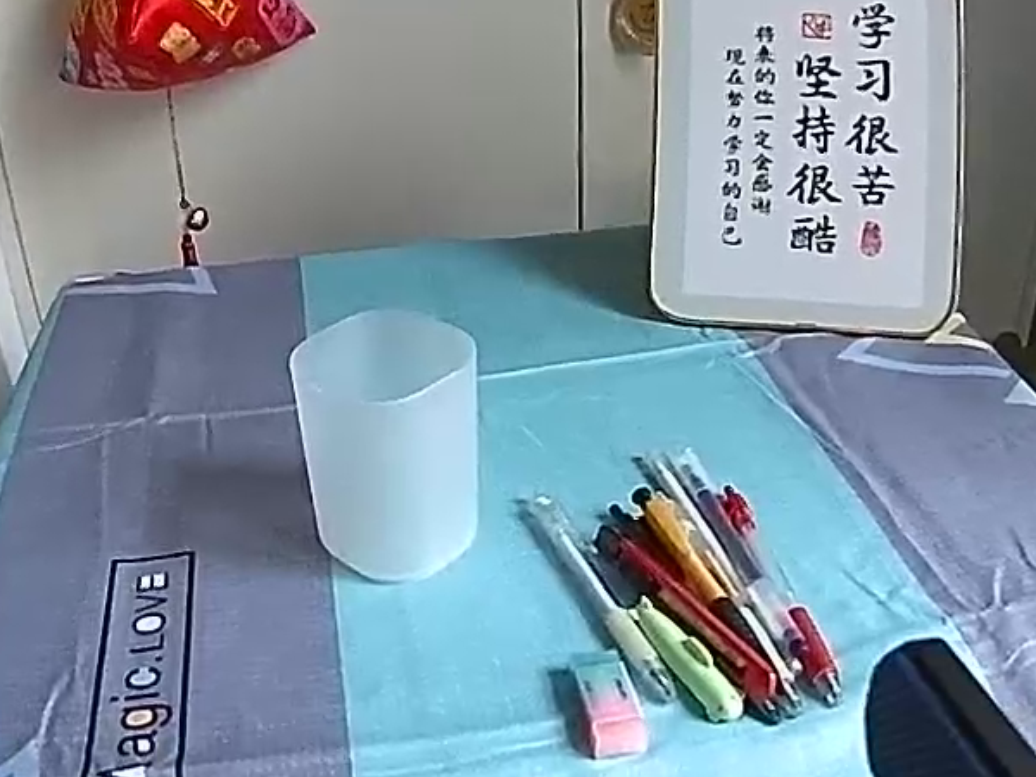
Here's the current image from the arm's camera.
is the red ornament at (178, 0) left or right of the translucent cup at (391, 422) in this picture?
left
Is the translucent cup at (391, 422) over 30 mm wide?
yes
To reach the translucent cup at (391, 422) in this image, which way should the red ornament at (178, 0) go vertically?
down
